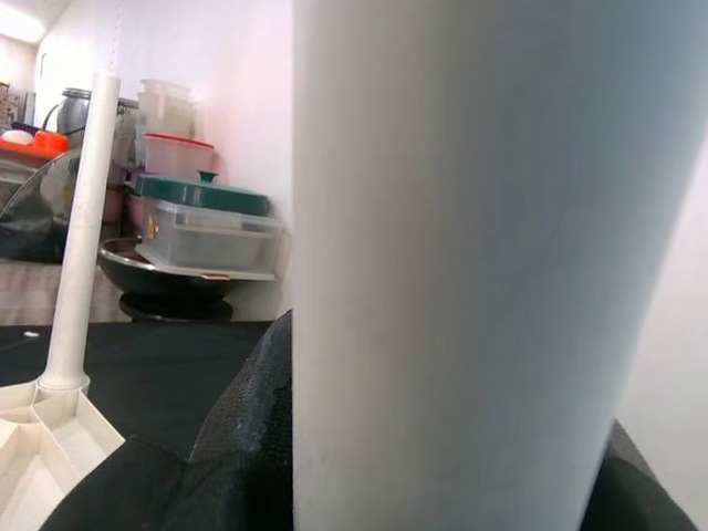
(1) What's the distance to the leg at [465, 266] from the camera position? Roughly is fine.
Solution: Roughly 5 cm.
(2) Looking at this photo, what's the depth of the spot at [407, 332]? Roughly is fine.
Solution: Close to 5 cm.
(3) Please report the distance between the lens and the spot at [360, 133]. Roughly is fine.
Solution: Looks like 5 cm.
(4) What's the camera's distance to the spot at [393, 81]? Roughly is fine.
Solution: 5 cm, roughly.
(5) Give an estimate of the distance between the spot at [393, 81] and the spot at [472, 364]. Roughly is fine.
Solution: Roughly 3 cm.
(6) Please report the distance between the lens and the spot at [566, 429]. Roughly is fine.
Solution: 6 cm from the camera.
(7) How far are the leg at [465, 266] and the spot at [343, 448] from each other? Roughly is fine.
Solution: ~3 cm
